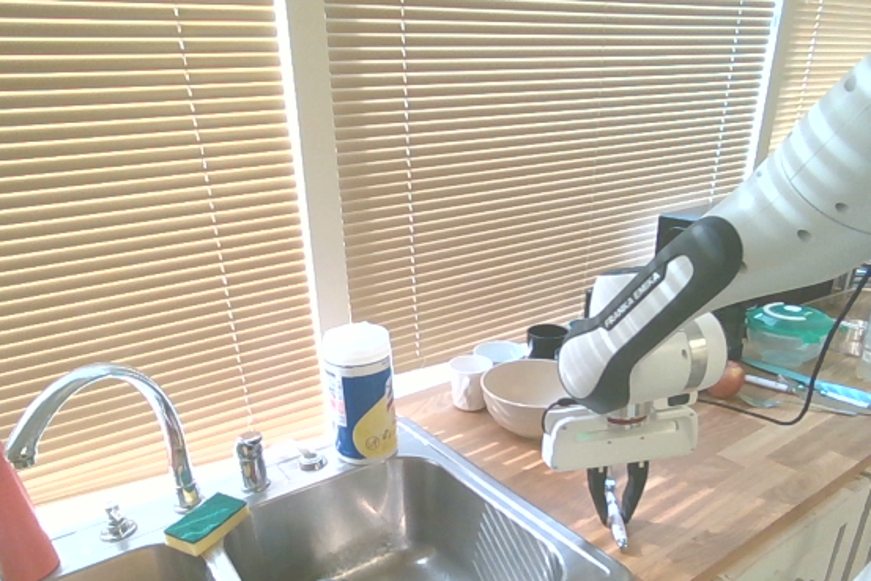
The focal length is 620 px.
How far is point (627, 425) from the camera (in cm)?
76.9
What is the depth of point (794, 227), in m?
0.449
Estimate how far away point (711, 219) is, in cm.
49.5
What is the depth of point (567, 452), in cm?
78.8
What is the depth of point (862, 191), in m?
0.408
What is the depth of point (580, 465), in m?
0.797
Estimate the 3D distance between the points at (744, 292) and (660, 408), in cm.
29.3
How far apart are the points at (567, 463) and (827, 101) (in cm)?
48.6
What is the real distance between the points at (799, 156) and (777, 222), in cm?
4.7
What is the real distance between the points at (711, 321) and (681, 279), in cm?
16.5
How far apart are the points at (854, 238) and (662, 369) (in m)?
0.217
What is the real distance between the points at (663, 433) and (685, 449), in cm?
4.1
